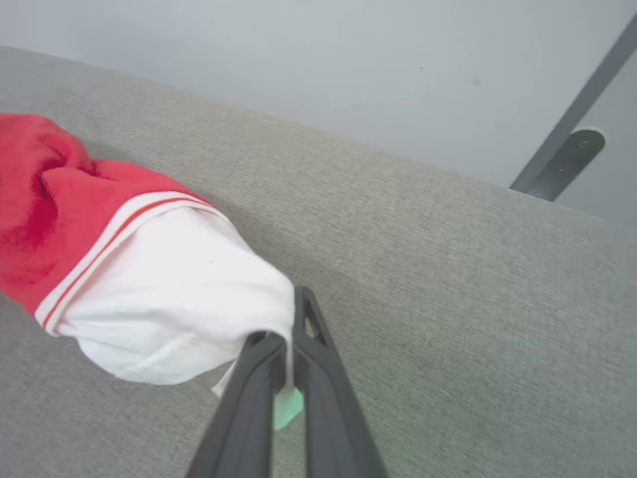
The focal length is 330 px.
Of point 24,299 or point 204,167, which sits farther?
point 204,167

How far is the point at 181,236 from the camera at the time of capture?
11.9cm

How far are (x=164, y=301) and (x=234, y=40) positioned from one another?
50.4cm

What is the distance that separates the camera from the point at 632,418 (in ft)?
0.61

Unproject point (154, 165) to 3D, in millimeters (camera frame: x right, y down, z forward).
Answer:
(-138, -62, 264)

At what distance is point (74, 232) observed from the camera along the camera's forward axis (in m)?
0.13

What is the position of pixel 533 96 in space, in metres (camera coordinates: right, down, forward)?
(0.244, -0.162, 0.391)

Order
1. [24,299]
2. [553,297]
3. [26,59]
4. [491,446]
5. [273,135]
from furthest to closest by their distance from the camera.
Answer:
[26,59] → [273,135] → [553,297] → [491,446] → [24,299]

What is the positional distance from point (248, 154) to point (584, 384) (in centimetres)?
27.4

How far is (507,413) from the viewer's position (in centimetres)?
18.1

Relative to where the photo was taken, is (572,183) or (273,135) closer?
(273,135)

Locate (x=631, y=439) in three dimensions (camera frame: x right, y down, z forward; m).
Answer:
(0.165, 0.105, 0.179)

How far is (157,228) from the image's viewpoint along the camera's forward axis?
12.3cm

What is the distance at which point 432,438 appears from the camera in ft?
0.57

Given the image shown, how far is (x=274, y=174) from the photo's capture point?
0.871 feet

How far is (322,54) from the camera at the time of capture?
451 mm

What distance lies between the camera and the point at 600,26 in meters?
0.31

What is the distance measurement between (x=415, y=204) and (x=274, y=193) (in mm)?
108

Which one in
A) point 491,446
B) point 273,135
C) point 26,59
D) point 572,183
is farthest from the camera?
point 572,183

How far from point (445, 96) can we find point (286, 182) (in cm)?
28.8

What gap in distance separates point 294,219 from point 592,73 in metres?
0.35

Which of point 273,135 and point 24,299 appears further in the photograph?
point 273,135
